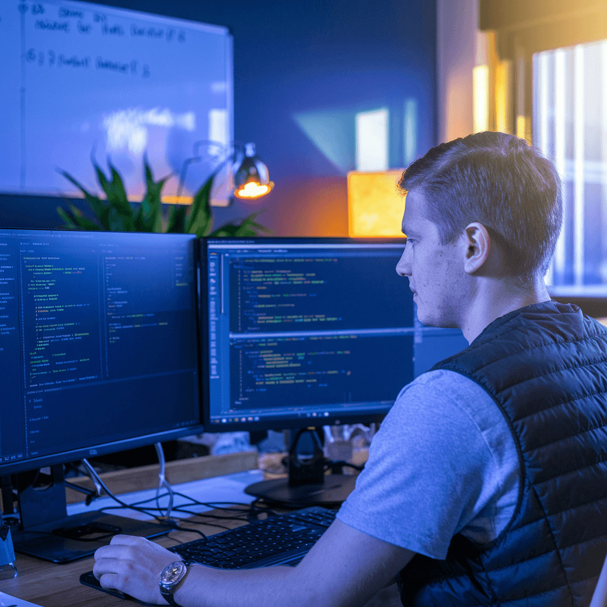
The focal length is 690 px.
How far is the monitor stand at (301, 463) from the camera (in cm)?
142.3
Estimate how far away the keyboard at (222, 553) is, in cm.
103.8
